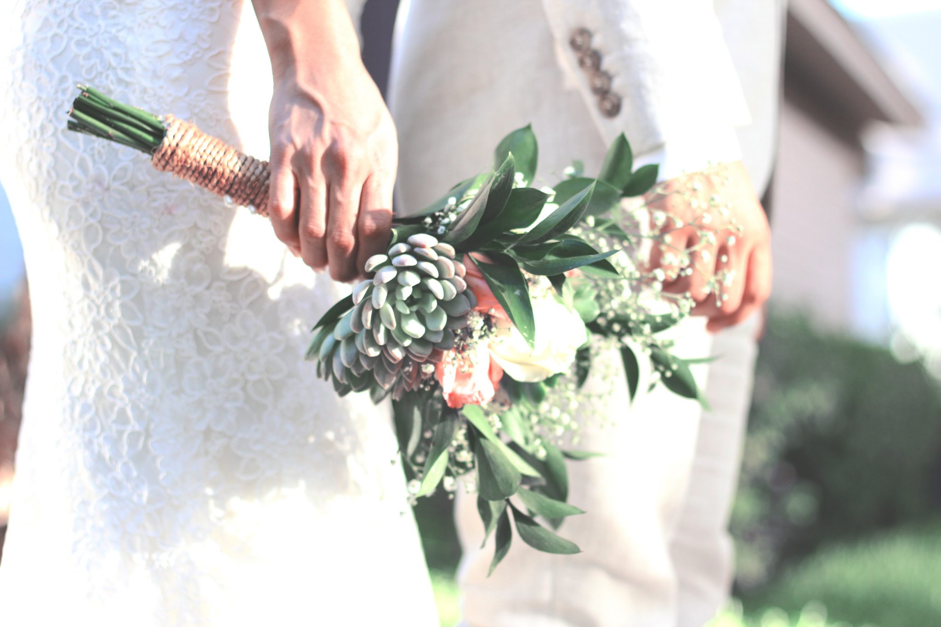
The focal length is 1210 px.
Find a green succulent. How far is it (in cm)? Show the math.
Position in the image: (398, 319)
Edge pixels: (340, 391), (453, 248)
Size in pixels = √((453 − 340)² + (391 − 248)²) = 182 px
Real size ≈ 12.3 cm
Depth = focal length × real size ÷ size in pixels = 1210 × 12.3 ÷ 182 = 81.8 cm
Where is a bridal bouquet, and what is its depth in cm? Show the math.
Position in the image: (478, 312)
Edge pixels: (83, 96), (704, 401)
Size in pixels = √((704 − 83)² + (401 − 96)²) = 692 px
Real size ≈ 48.9 cm
Depth = focal length × real size ÷ size in pixels = 1210 × 48.9 ÷ 692 = 85.5 cm
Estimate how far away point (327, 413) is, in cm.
92.0
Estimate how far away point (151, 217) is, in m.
0.89
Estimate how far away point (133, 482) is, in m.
0.88
